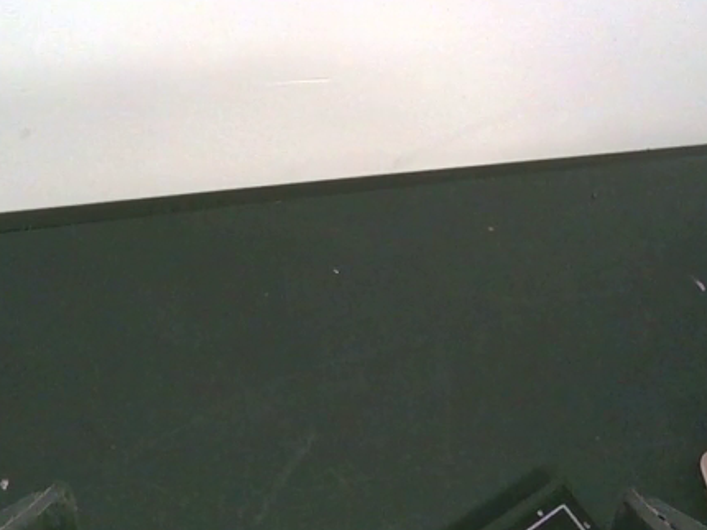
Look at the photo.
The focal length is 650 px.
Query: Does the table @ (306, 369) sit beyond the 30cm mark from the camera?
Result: yes
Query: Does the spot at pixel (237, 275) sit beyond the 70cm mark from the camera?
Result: no
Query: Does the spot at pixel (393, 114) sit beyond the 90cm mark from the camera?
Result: no
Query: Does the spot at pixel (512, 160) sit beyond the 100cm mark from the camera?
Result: no
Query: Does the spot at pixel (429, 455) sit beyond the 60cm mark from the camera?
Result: no
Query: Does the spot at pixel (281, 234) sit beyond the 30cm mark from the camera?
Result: yes
